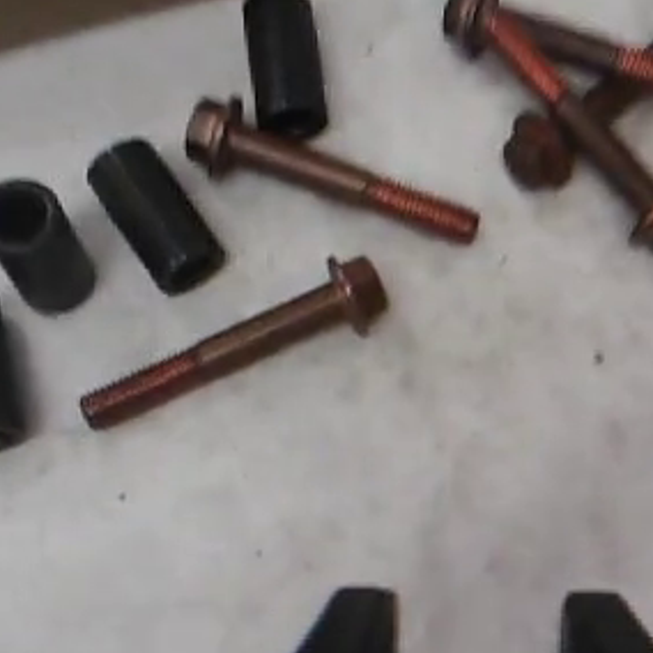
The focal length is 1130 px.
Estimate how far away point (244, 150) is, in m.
0.28
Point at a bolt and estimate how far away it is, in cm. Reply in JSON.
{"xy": [352, 300], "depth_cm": 26.5}
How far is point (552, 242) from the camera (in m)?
0.29
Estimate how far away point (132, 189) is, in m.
0.27
